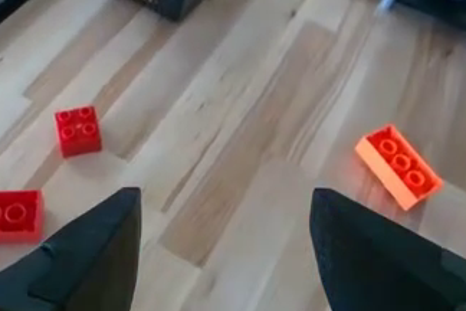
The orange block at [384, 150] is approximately 3.7 centimetres in width.
